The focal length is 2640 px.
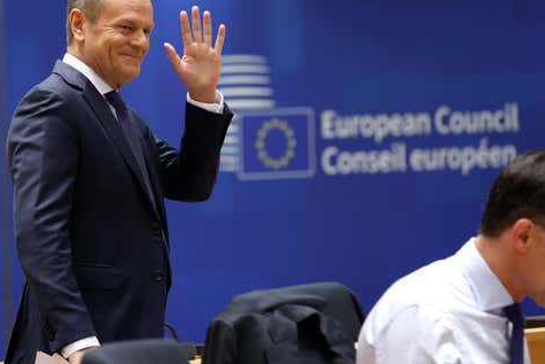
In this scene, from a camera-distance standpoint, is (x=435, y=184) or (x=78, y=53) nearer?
(x=78, y=53)

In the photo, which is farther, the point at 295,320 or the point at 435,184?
the point at 435,184

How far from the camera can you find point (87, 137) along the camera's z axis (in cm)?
600

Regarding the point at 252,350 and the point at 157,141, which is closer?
the point at 252,350

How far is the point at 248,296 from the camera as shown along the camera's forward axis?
4.96 m

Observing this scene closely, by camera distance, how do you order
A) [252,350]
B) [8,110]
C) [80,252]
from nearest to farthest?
[252,350], [80,252], [8,110]

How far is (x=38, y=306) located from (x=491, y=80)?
6.73m

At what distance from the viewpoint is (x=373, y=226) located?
11954 mm

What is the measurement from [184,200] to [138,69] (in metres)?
0.53

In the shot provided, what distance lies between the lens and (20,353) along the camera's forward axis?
20.2ft

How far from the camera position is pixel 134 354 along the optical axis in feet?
12.5

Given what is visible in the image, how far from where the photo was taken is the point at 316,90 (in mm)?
11660

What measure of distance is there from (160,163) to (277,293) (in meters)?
1.63

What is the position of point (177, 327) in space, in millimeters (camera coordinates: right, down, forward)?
(-403, 617, 11182)

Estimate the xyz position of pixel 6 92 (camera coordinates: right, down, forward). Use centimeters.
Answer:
(-106, -36, 1051)

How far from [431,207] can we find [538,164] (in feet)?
24.3

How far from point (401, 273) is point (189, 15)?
153 cm

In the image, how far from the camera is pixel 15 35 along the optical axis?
1052cm

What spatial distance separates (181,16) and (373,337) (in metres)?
2.10

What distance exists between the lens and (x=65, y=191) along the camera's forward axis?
5823mm

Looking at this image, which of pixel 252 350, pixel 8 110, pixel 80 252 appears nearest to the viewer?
pixel 252 350

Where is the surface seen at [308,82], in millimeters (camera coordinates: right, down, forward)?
(157, -440, 11645)

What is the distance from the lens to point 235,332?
4725 mm
